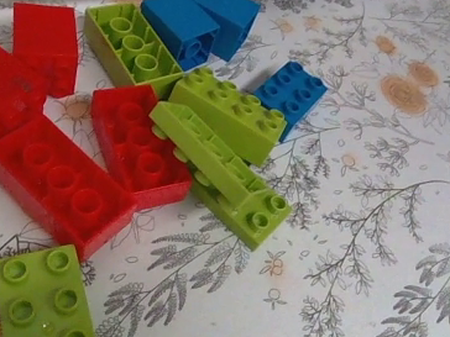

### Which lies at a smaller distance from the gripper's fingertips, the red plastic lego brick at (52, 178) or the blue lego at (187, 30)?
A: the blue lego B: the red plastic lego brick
B: the red plastic lego brick

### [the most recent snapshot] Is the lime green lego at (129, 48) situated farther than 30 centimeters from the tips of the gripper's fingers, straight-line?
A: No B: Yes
A: No

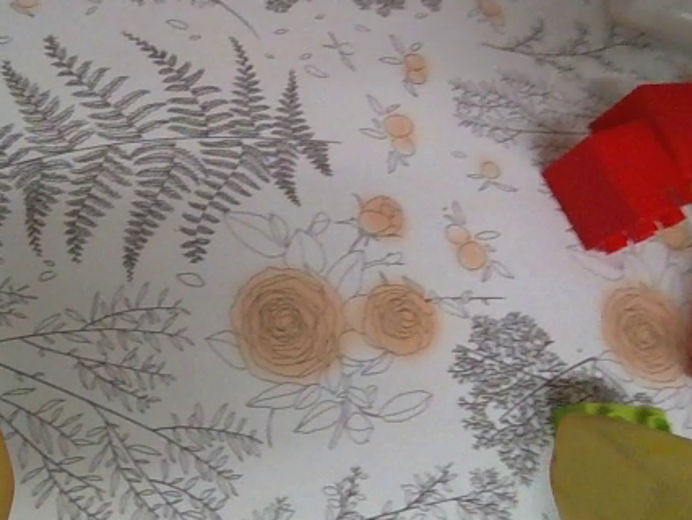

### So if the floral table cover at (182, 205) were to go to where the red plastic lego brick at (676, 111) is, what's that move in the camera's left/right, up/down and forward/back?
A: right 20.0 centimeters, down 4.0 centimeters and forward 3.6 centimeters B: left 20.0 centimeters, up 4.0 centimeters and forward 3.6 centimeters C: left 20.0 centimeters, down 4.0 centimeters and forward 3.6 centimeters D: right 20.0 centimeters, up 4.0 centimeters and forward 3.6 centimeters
D: right 20.0 centimeters, up 4.0 centimeters and forward 3.6 centimeters

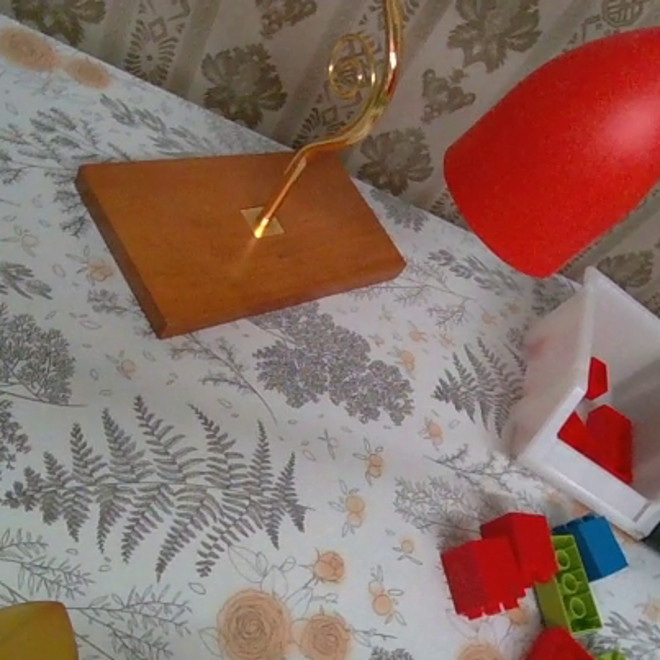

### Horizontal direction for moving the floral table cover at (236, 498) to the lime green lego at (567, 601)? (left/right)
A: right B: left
A: right

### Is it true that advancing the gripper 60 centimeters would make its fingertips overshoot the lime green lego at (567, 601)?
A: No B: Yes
B: Yes

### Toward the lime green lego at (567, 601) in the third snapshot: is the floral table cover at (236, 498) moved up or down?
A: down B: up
A: down

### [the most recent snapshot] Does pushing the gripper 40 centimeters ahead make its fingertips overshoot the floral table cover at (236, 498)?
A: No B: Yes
B: Yes

